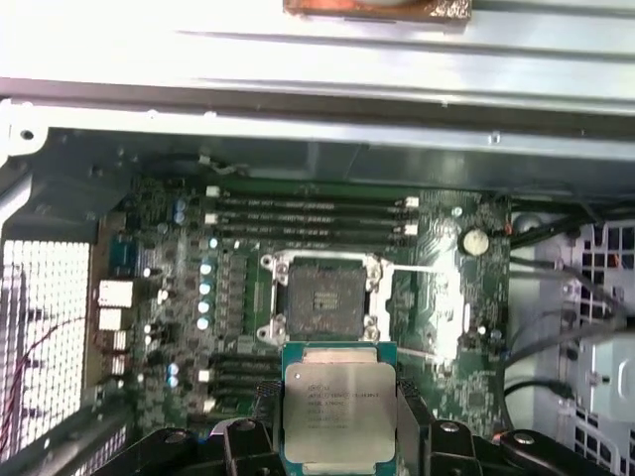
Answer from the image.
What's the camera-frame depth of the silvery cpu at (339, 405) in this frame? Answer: 5.9 inches
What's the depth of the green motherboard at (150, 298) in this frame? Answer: 11.8 inches
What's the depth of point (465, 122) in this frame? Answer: 6.2 inches
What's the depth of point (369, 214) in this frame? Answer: 12.0 inches
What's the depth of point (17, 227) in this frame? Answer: 7.4 inches
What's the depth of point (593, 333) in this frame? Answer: 9.2 inches
